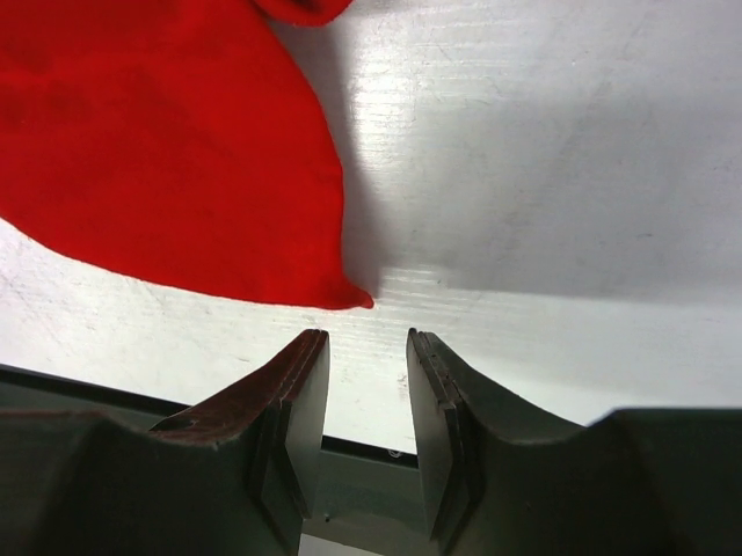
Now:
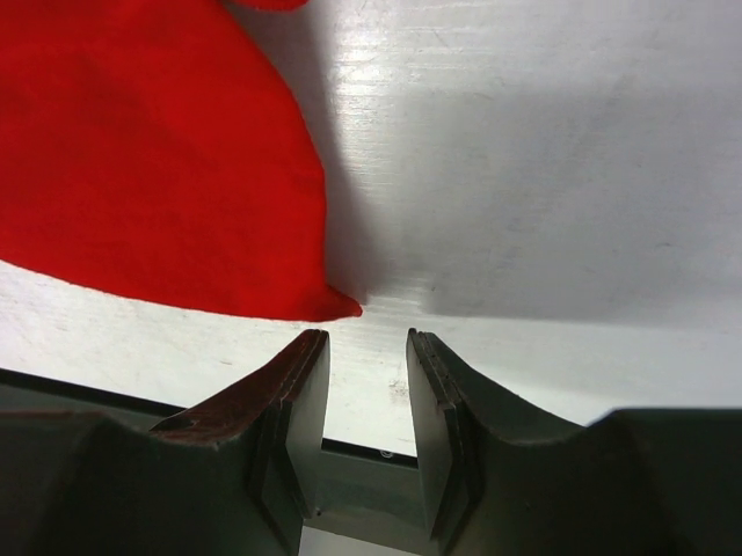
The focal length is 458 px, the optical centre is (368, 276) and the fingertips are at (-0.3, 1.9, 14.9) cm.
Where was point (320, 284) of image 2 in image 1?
[336, 275]
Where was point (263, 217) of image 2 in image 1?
[286, 212]
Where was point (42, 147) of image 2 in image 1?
[95, 150]
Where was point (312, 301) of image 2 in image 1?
[328, 291]
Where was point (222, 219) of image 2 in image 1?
[249, 214]
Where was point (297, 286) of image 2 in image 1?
[314, 276]
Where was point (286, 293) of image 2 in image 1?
[306, 281]
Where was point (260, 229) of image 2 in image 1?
[283, 223]
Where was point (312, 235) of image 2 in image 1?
[329, 229]
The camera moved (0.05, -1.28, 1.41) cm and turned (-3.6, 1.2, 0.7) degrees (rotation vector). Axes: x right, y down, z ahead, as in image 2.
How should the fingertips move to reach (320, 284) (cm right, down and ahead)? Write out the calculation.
Match in image 1: (336, 275)
Lens distortion: small
Corrected for the turn = (336, 275) rotated by (3.6, -1.2, -0.7) degrees = (326, 247)
Parallax in y = 247 - 284 = -37 px
Pixels from centre = 247 - 276 = -29 px
Depth = (focal length · move down - pixels from centre · move ahead) / parallax = (458 · (-1.28) - (-29) · 1.41) / (-37) = (-586.24 - (-40.89)) / (-37) = -545.35 / (-37) = 14.7 cm
Right of the camera = (x - centre x) · depth / focal length = (320 - 368) · 14.7 / 458 = -1.5 cm
Down from the camera = (y - centre y) · depth / focal length = (284 - 276) · 14.7 / 458 = 0.3 cm
Offset = (right, down, depth) - fingertips = (-1.5, 0.3, 14.7) - (-0.3, 1.9, 14.9) = (-1.2, -1.6, -0.2) cm
Between the fingers? maybe
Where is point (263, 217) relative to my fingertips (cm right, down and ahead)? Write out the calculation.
Match in image 1: (286, 212)
Lens distortion: small
Corrected for the turn = (286, 212) rotated by (3.6, -1.2, -0.7) degrees = (274, 183)
Parallax in y = 183 - 217 = -34 px
Pixels from centre = 183 - 276 = -93 px
Depth = (focal length · move down - pixels from centre · move ahead) / parallax = (458 · (-1.28) - (-93) · 1.41) / (-34) = (-586.24 - (-131.13)) / (-34) = -455.11 / (-34) = 13.4 cm
Right of the camera = (x - centre x) · depth / focal length = (263 - 368) · 13.4 / 458 = -3.1 cm
Down from the camera = (y - centre y) · depth / focal length = (217 - 276) · 13.4 / 458 = -1.7 cm
Offset = (right, down, depth) - fingertips = (-3.1, -1.7, 13.4) - (-0.3, 1.9, 14.9) = (-2.8, -3.6, -1.5) cm
Between the fingers? no
